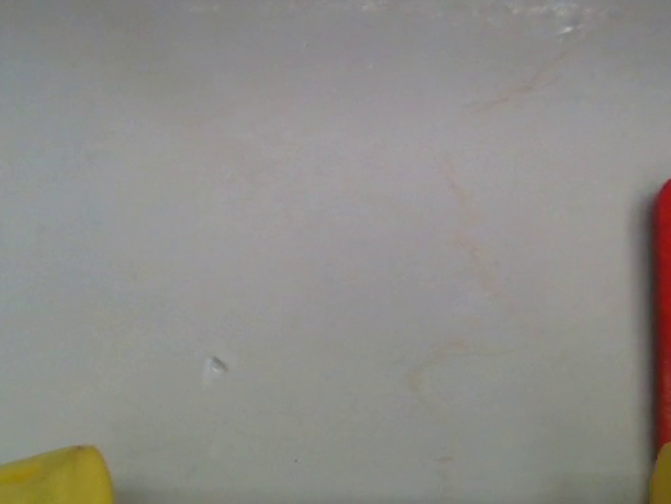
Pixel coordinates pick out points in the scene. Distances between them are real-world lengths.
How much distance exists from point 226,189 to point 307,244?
0.066 ft

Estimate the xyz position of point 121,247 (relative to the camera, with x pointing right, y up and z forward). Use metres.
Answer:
(-0.044, 0.001, 0.114)

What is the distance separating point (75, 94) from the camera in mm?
116

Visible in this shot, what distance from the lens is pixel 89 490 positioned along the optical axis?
3.54 inches

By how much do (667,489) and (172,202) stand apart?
105 millimetres

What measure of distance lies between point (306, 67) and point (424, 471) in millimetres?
86

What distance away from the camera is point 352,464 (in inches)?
4.25

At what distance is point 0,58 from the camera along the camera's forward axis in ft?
0.39

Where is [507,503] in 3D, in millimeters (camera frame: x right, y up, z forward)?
(35, -51, 105)

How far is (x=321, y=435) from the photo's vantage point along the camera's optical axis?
10.9 centimetres

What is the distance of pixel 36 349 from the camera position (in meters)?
0.11

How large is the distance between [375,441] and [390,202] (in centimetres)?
4.8

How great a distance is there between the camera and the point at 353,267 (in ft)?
0.36

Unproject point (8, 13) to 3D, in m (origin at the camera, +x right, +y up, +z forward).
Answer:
(-0.068, 0.050, 0.118)

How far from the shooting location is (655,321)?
0.10 metres

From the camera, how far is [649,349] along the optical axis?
0.10 meters

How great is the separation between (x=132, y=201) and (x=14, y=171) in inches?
1.00
